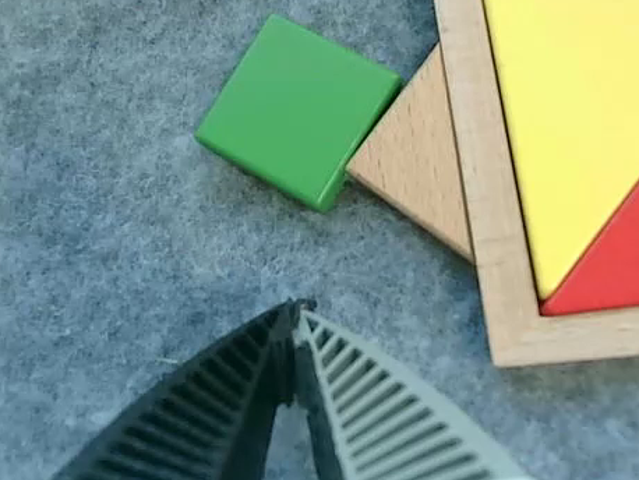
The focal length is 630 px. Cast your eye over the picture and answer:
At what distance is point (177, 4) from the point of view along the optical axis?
0.17 metres

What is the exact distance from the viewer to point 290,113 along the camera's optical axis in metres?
0.14

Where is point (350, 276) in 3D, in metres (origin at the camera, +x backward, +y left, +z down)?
(-0.147, -0.007, 0.009)

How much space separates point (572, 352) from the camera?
4.85 inches

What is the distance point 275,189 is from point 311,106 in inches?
0.91

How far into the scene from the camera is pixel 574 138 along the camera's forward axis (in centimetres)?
12.8

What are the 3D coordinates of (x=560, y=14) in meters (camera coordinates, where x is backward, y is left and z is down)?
(-0.133, -0.050, -0.047)

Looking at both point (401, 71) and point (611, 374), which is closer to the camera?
point (611, 374)

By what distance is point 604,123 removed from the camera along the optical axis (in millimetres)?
127

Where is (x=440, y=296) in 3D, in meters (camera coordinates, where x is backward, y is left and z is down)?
(-0.141, -0.027, 0.013)

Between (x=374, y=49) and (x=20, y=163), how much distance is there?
0.336 ft

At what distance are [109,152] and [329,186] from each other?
65 millimetres

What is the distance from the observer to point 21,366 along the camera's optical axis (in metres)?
0.16

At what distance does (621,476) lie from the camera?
0.13 metres

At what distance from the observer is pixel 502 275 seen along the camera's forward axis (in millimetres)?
129

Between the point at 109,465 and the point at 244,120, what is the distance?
0.08 m

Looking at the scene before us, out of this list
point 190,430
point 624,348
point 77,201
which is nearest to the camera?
point 190,430

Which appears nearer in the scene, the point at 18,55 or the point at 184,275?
the point at 184,275

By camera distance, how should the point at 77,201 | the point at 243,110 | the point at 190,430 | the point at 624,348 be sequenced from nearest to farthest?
the point at 190,430
the point at 624,348
the point at 243,110
the point at 77,201

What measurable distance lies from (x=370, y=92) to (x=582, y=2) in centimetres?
4.7

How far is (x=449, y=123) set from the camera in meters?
0.14

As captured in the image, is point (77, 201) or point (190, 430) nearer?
point (190, 430)

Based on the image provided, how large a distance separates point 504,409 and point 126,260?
0.320 feet
